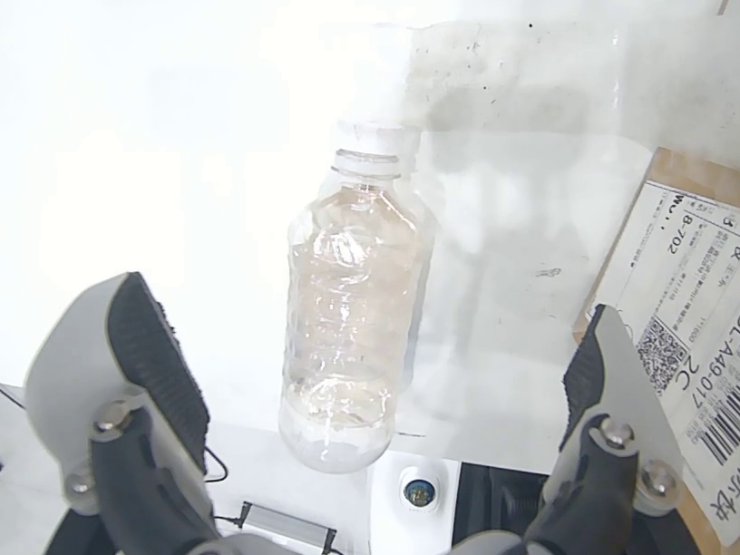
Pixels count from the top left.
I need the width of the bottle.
6.2 centimetres
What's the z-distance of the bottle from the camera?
19.7 centimetres
